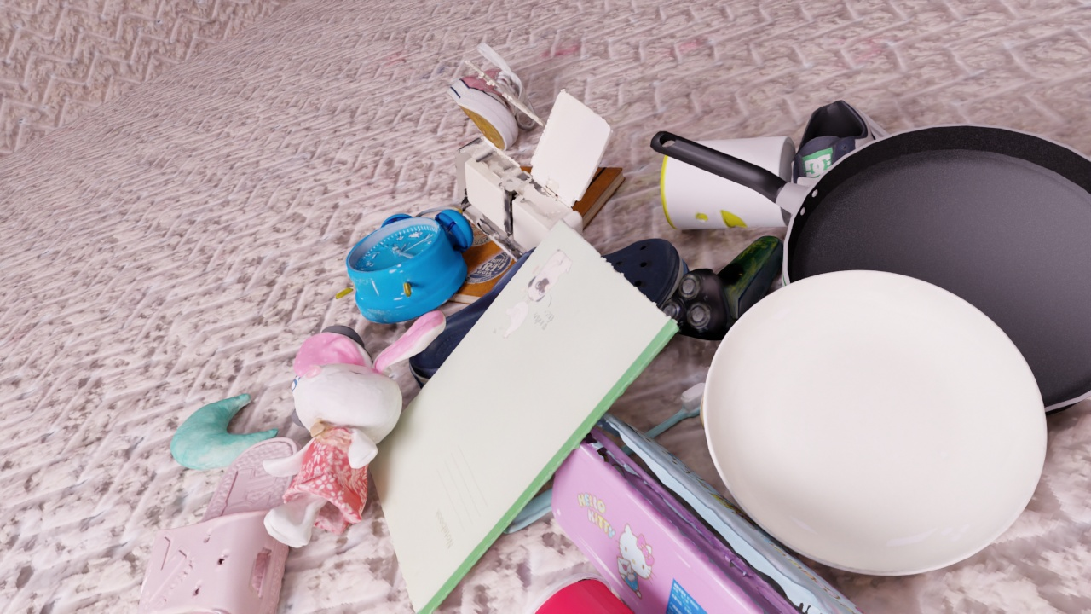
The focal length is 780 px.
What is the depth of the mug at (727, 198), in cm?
71.7
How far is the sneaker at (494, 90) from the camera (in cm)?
105.1
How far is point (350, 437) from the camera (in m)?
0.56
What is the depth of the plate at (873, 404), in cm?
46.2
